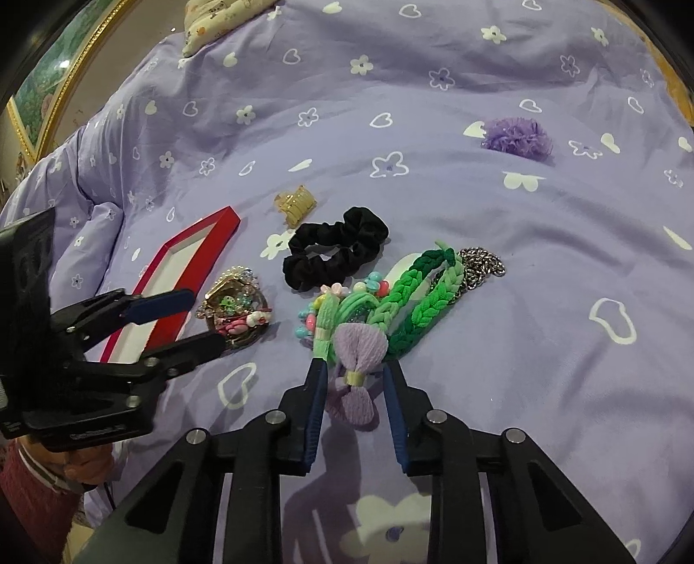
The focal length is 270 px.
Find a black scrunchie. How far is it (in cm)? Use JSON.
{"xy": [360, 237], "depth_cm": 18.9}
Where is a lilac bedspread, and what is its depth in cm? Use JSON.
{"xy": [365, 102], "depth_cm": 36.1}
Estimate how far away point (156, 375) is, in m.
0.104
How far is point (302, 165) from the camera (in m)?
0.338
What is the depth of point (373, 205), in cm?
23.5
